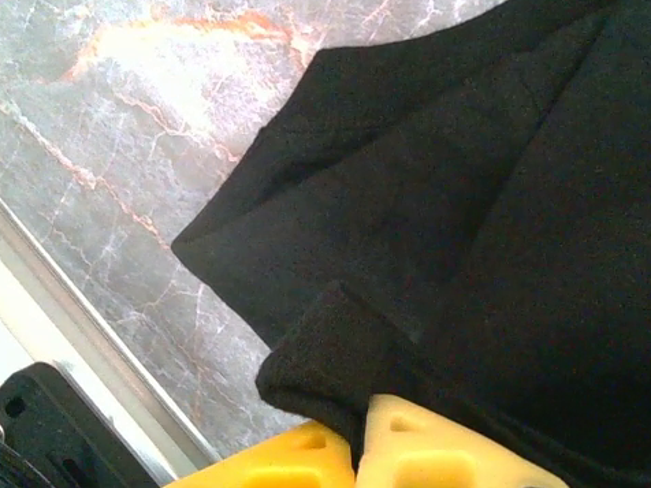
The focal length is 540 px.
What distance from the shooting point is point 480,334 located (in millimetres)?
153

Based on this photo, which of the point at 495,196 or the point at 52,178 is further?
the point at 52,178

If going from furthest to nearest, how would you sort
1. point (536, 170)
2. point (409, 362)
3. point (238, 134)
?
point (238, 134)
point (536, 170)
point (409, 362)

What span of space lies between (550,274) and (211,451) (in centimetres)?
13.1

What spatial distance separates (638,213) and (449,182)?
4.9 centimetres

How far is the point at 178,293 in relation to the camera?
18.5 centimetres

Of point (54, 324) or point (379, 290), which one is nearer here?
point (379, 290)

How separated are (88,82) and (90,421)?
0.122 metres

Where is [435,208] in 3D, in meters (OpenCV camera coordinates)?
(0.031, -0.010, 0.151)

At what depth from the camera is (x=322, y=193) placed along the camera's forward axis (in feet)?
0.522

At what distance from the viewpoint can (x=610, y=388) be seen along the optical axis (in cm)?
14.6

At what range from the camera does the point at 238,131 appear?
0.167 meters

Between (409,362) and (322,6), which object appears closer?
(409,362)

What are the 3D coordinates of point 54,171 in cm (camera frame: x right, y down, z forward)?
(-9.5, -2.5, 19.1)

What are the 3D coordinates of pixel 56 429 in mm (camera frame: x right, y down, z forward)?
(-101, 70, 207)

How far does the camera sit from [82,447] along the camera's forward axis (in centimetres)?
20.5

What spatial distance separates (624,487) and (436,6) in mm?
136

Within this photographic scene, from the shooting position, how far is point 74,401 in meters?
0.204

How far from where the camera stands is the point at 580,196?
0.140 metres

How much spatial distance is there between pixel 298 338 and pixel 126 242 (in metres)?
0.112

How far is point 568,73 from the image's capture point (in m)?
0.135

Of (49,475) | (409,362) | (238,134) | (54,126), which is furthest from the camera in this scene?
(49,475)

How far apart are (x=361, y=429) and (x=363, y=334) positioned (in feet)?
0.068
